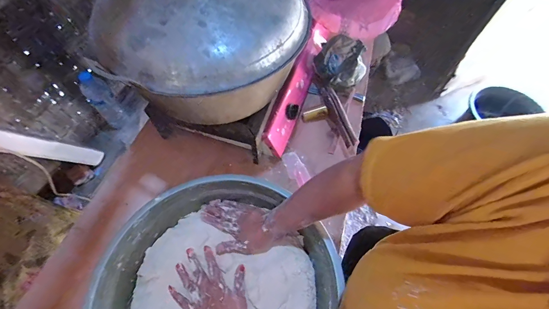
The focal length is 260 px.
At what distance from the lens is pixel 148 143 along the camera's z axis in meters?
0.81

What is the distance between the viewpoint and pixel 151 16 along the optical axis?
47.2cm

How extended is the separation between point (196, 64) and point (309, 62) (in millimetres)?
510

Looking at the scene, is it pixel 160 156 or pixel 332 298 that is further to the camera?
pixel 160 156

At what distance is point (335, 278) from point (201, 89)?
1.338ft

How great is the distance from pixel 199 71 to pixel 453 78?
2076 mm

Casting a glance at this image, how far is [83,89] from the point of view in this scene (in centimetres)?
79.3

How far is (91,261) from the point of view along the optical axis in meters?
0.59

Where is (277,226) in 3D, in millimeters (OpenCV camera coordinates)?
(6, 138, 498)

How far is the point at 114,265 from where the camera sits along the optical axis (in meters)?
0.47

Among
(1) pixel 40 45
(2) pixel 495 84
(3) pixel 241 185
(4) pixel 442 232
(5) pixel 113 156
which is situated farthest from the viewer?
(2) pixel 495 84

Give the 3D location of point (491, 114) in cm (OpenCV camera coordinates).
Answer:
(150.2, -27.9, 180.4)

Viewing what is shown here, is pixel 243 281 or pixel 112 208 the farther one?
pixel 112 208

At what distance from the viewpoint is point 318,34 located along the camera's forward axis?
90.7cm

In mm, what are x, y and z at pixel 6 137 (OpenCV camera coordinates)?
(-558, -36, 544)

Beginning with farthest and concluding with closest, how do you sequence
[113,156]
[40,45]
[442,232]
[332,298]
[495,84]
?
[495,84], [113,156], [40,45], [332,298], [442,232]

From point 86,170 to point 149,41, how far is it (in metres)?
0.55

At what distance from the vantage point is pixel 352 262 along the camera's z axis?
0.55 metres

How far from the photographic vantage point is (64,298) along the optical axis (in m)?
0.56

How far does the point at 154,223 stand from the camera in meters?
0.53

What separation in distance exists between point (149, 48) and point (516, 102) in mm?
2232

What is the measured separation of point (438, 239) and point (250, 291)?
0.36m

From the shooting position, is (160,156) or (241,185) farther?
(160,156)
